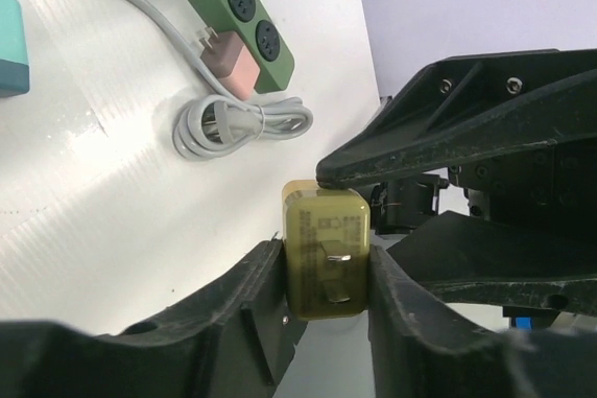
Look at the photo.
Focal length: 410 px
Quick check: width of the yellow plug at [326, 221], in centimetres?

Approximately 2.6 cm.

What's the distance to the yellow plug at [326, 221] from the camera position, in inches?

Looks like 4.9 in.

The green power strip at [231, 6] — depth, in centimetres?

It's about 32.7 cm away.

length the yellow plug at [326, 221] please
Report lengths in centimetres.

That's around 4.2 cm.

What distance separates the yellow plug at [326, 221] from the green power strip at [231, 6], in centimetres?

That's roughly 27.4 cm.

